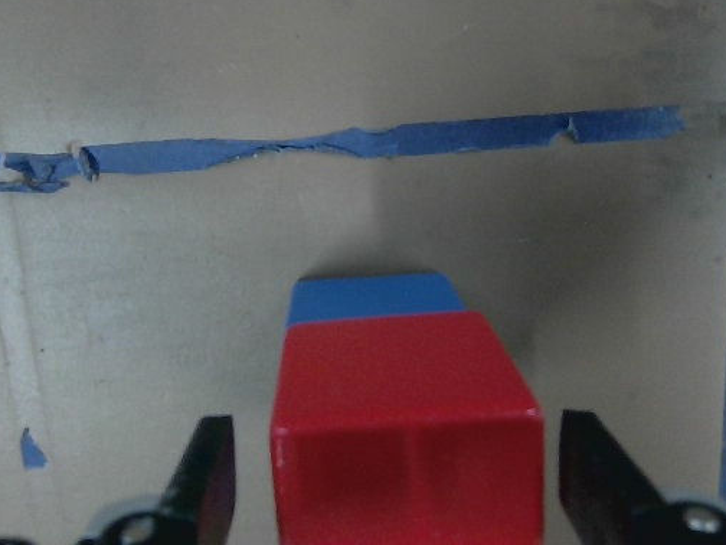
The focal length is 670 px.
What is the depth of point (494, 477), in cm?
12.4
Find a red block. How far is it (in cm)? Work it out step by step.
Pixel: (408, 428)
Endpoints: (271, 428), (542, 428)
Apparent span = 542 - 271 = 271 px
True span: about 5.0 cm
Depth = focal length * true span / apparent span = 670 * 5.0 / 271 = 12.4 cm
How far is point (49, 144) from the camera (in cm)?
20.7
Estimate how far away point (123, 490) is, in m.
0.231
